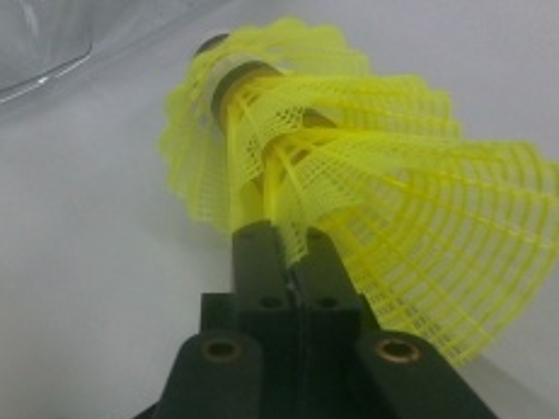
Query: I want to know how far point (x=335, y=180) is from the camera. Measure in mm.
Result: 114mm.
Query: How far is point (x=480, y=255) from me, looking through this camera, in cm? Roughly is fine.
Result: 14cm.
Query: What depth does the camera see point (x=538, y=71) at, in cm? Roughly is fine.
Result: 21cm.
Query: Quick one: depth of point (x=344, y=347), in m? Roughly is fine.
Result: 0.08m.
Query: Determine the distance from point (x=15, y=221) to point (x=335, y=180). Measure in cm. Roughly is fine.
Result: 12cm.
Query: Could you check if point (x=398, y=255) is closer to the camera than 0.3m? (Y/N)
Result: Y.
